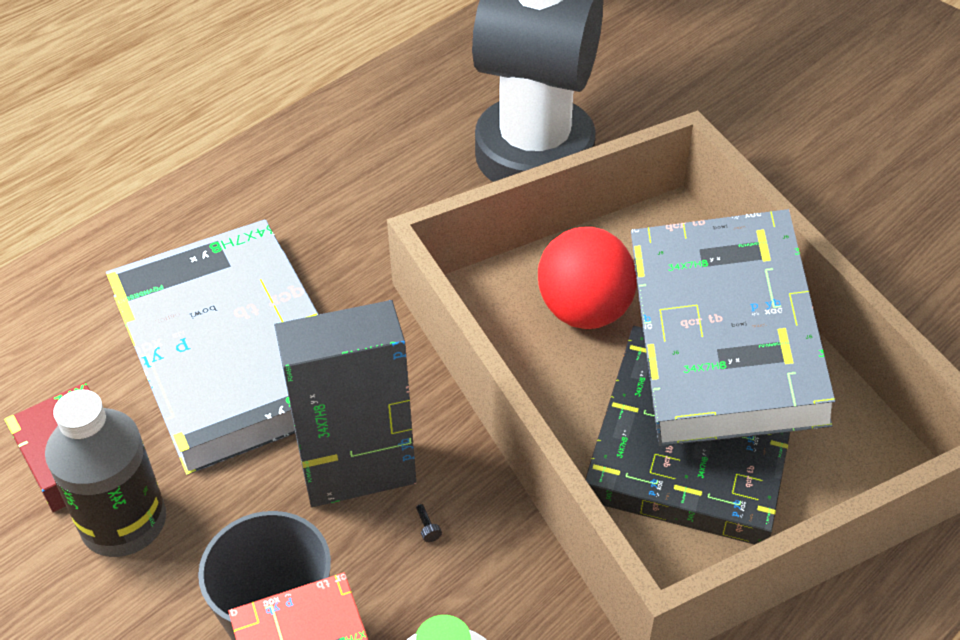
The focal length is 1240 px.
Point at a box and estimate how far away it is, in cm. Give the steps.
Pixel: (349, 401)
Edge pixels: (292, 415), (408, 392)
Size in pixels = √((408 - 292)² + (415 - 392)²) = 118 px
True size ≈ 7.9 cm
Distance from the camera = focal length · true size / size in pixels = 1240 · 7.9 / 118 = 83.0 cm
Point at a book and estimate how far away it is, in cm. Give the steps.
Pixel: (215, 339)
Edge pixels: (146, 373), (314, 309)
Size in pixels = √((314 - 146)² + (373 - 309)²) = 180 px
True size ≈ 14.0 cm
Distance from the camera = focal length · true size / size in pixels = 1240 · 14.0 / 180 = 96.4 cm
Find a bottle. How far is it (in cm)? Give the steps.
Pixel: (104, 476)
Edge pixels: (60, 491), (146, 453)
Size in pixels = √((146 - 60)² + (491 - 453)²) = 94 px
True size ≈ 6.0 cm
Distance from the camera = focal length · true size / size in pixels = 1240 · 6.0 / 94 = 79.1 cm
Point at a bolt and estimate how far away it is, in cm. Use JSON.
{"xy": [429, 528], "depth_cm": 87.7}
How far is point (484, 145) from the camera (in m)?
1.124
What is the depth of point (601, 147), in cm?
105.8
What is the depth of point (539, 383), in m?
0.978
